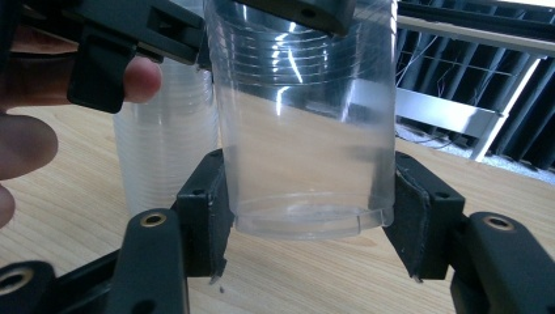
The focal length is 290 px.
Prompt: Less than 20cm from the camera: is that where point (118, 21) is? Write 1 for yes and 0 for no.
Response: 1

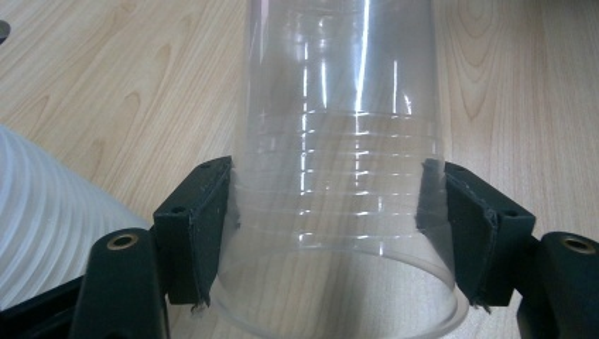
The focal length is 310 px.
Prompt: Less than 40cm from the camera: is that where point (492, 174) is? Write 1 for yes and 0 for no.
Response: 1

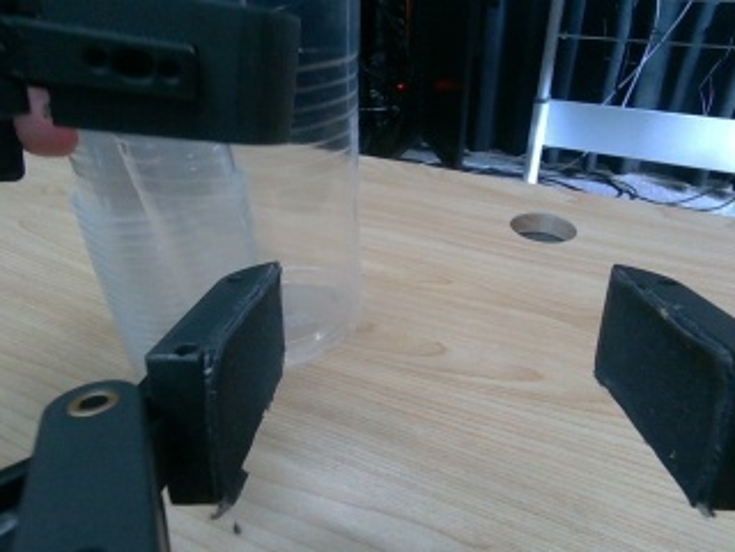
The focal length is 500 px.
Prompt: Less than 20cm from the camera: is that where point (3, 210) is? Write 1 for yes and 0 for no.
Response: 0

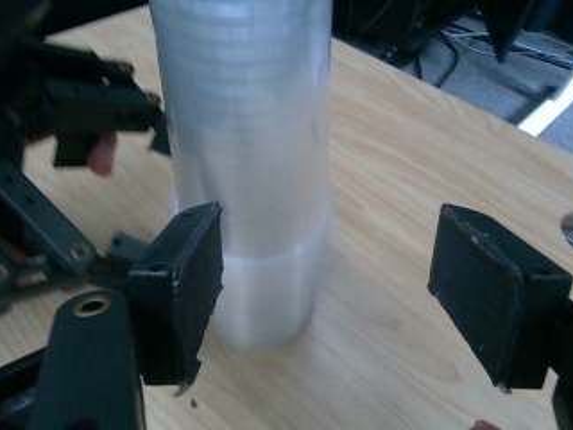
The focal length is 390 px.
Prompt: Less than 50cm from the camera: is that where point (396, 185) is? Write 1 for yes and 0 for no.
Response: 1

